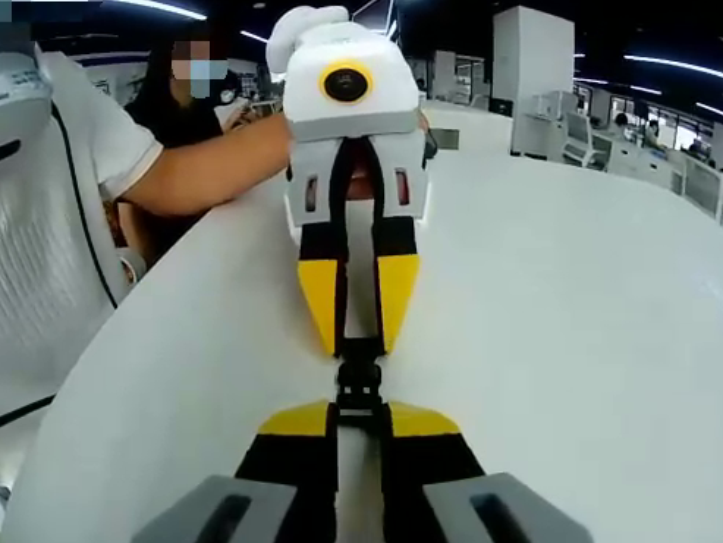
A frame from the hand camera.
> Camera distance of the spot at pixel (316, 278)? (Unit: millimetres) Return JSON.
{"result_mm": 157}
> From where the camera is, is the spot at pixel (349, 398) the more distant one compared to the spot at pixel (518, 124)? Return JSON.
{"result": false}
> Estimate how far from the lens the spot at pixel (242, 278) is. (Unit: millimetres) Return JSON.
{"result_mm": 222}
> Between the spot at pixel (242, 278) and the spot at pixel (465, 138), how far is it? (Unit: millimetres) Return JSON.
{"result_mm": 2040}
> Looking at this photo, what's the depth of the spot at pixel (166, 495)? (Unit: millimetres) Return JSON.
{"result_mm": 86}
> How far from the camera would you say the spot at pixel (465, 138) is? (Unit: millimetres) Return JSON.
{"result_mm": 1871}
